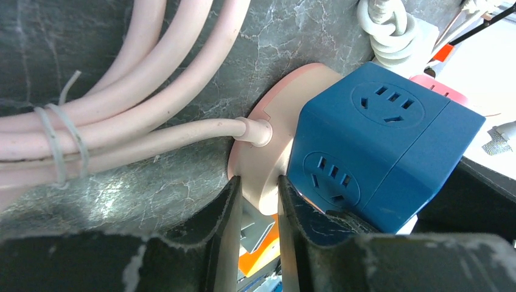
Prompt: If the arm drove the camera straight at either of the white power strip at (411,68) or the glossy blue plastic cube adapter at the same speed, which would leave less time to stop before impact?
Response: the glossy blue plastic cube adapter

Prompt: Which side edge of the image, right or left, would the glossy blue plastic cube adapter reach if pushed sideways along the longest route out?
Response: left

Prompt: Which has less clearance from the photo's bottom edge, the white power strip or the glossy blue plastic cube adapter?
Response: the glossy blue plastic cube adapter

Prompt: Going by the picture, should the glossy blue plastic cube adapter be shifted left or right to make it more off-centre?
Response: right

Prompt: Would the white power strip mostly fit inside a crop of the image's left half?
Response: no

